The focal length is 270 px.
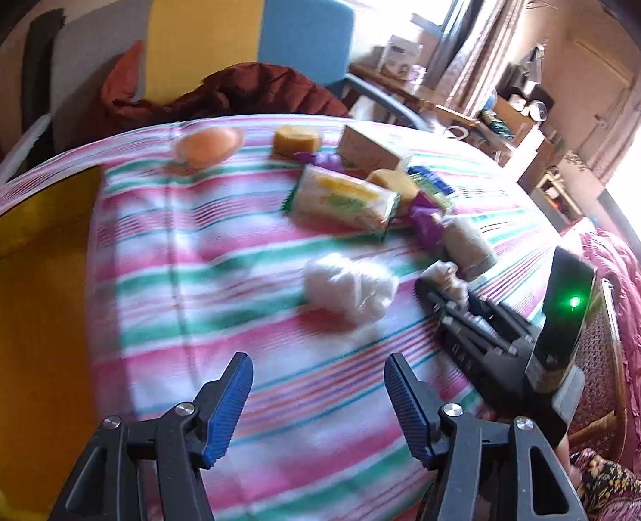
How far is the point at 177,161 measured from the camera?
271 mm

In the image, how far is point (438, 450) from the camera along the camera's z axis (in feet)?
0.185

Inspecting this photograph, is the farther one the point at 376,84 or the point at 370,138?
the point at 376,84

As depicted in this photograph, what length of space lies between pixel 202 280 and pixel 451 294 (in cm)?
20.4

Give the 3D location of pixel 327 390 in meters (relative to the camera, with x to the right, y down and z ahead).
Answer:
(0.005, 0.084, 0.156)

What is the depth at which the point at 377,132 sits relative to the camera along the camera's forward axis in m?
0.348

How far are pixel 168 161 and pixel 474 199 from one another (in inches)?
19.49

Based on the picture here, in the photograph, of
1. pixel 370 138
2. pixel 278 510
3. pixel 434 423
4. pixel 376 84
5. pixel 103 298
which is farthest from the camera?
pixel 376 84

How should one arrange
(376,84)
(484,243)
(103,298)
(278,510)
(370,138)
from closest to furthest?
(278,510)
(103,298)
(484,243)
(370,138)
(376,84)

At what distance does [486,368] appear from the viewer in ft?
0.412

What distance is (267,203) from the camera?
0.256 meters

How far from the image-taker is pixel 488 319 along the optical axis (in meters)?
0.204

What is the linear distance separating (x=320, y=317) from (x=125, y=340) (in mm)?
144

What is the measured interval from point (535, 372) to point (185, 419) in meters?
0.175

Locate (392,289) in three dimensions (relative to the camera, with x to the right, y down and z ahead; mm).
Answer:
(53, 21, 188)

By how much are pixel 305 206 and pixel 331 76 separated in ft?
3.002

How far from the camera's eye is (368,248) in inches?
9.93

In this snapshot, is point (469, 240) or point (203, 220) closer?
point (203, 220)

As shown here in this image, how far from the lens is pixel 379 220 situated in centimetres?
25.1

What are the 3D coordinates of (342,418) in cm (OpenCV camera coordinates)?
(1.5, 10.0, 14.6)

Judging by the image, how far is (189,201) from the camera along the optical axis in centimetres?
23.8

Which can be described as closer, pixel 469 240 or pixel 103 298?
pixel 103 298

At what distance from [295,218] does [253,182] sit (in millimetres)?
70
